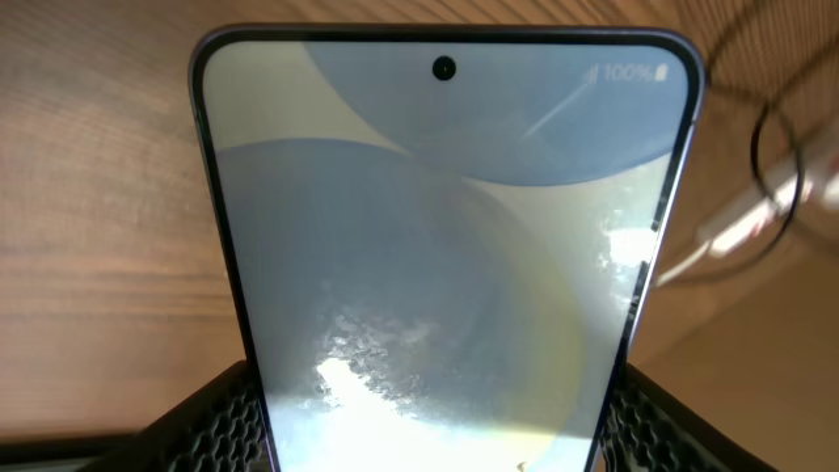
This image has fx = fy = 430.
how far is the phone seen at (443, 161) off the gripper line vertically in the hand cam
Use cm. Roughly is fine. 5 cm up.
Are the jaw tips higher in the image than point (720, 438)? Yes.
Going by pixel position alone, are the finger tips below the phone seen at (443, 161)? Yes.
